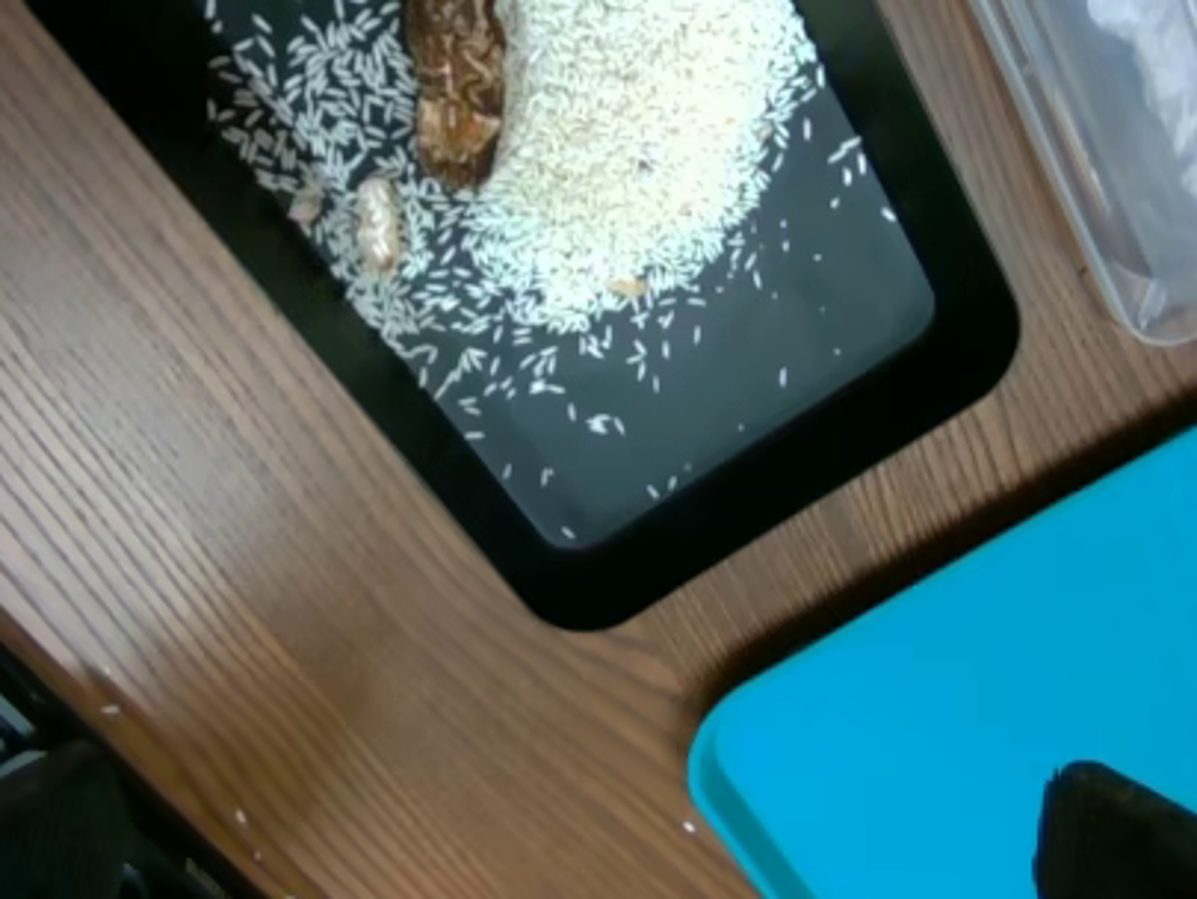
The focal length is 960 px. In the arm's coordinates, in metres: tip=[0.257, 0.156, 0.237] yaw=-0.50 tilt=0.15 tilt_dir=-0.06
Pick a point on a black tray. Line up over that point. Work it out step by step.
Black tray: at (888, 332)
Spot straight below the gripper: (488, 282)
Gap right in the picture ≈ 0.139 m
Gap up in the picture ≈ -0.021 m
Picture right, in the arm's axes = (cos(yaw), sin(yaw)) = (cos(-0.50), sin(-0.50)) = (0.878, -0.479)
Picture up, in the arm's axes = (-sin(yaw), cos(yaw)) = (0.479, 0.878)
Move = gap right × picture right + gap up × picture up = 0.139 × (0.878, -0.479) + (-0.021) × (0.479, 0.878) = (0.112, -0.085) m
New position = tip + move = (0.257, 0.156) + (0.112, -0.085) = (0.369, 0.071) m
Distance to move = √(0.112² + (-0.085)²) = 0.141 m
Lined up to begin with (within 0.02 m)? 0.141 ≥ 0.02, so no
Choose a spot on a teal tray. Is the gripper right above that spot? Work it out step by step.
Teal tray: at (1177, 634)
Spot straight below the gripper: (488, 282)
Gap right in the picture ≈ 0.289 m
Gap up in the picture ≈ -0.158 m
Picture right, in the arm's axes = (cos(yaw), sin(yaw)) = (cos(-0.50), sin(-0.50)) = (0.878, -0.479)
Picture up, in the arm's axes = (-sin(yaw), cos(yaw)) = (0.479, 0.878)
Move = gap right × picture right + gap up × picture up = 0.289 × (0.878, -0.479) + (-0.158) × (0.479, 0.878) = (0.178, -0.277) m
New position = tip + move = (0.257, 0.156) + (0.178, -0.277) = (0.435, -0.121) m
Distance to move = √(0.178² + (-0.277)²) = 0.329 m
Lined up (within 0.02 m)? 0.329 ≥ 0.02, so no
